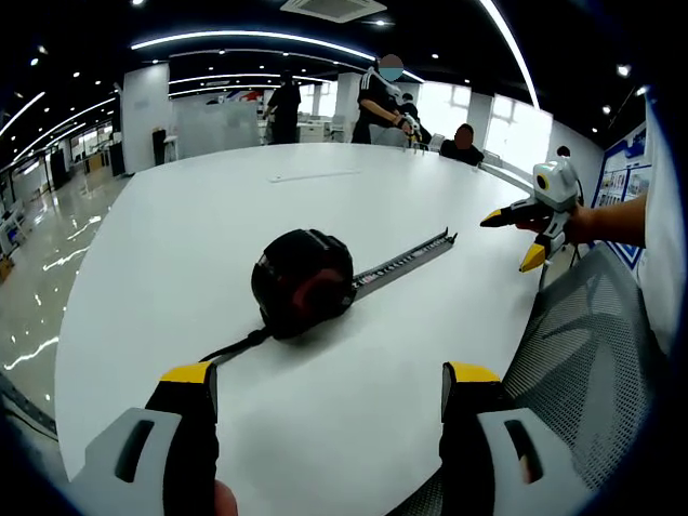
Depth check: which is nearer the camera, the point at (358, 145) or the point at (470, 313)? The point at (470, 313), I think.
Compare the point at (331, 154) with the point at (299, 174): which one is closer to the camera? The point at (299, 174) is closest.
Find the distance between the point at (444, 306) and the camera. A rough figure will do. 0.25 meters, roughly.
